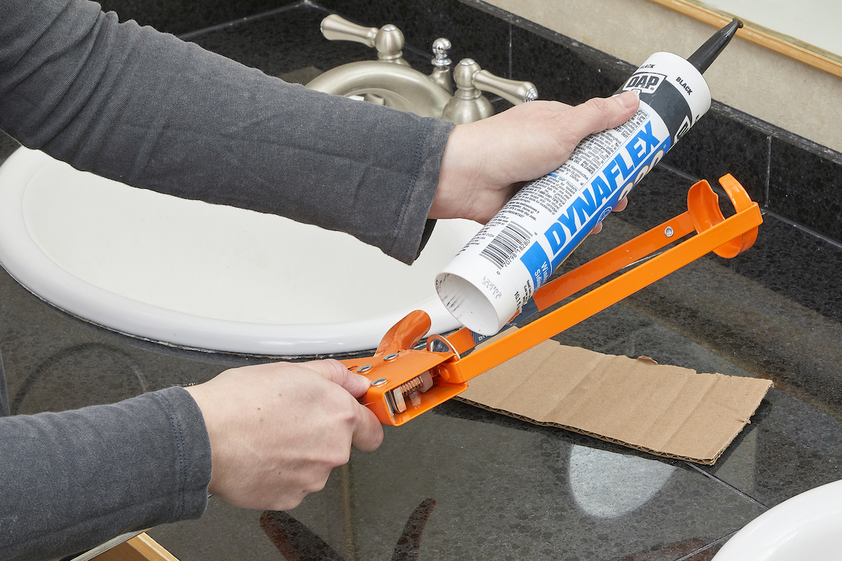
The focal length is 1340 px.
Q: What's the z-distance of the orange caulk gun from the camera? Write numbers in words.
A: eight hundred forty-two millimetres
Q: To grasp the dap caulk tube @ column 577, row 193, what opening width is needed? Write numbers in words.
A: forty-four millimetres
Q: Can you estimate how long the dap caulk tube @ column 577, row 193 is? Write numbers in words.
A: two hundred sixty-five millimetres
